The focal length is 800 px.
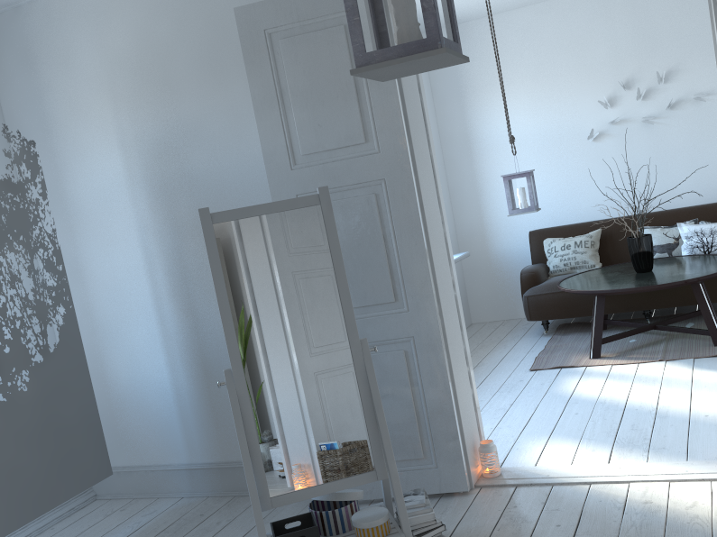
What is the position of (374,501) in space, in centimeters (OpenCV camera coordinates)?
(8, 111, 378)

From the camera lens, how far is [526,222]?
7.41m

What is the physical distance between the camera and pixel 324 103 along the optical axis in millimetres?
3548

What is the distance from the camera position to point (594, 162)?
707 cm

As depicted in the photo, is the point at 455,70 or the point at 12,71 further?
the point at 455,70

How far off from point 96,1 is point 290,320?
2176mm

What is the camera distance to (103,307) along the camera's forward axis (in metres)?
4.42

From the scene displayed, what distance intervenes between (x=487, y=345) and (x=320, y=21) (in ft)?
12.5

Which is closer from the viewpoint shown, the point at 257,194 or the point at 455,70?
the point at 257,194

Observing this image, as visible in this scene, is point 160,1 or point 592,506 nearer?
point 592,506

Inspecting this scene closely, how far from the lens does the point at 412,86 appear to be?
3647 mm

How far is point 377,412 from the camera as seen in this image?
3011 millimetres

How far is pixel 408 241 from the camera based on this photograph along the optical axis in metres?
3.54

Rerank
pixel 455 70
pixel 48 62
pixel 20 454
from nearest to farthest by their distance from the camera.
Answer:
pixel 20 454
pixel 48 62
pixel 455 70

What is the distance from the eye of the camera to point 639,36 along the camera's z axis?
266 inches

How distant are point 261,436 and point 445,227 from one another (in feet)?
4.64

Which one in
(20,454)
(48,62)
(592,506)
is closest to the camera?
(592,506)

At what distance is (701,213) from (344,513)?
15.6ft

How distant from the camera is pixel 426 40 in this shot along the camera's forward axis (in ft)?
5.76

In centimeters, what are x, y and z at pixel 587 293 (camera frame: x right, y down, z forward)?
(159, 17, 547)

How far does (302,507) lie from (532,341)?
319 centimetres

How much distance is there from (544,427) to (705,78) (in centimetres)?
384

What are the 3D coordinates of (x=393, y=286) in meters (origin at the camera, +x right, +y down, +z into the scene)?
(0.16, 0.08, 3.59)
